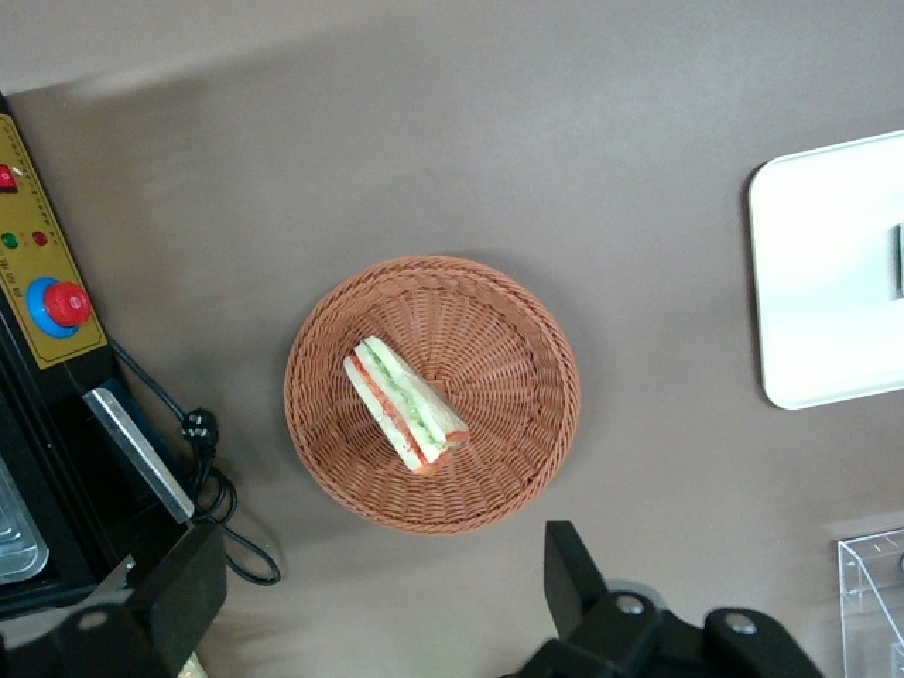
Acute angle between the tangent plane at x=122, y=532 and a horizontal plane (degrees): 88
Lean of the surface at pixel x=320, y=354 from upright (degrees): 34
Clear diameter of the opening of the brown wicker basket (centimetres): 27
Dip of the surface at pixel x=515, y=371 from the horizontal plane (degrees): 0
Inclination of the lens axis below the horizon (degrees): 76
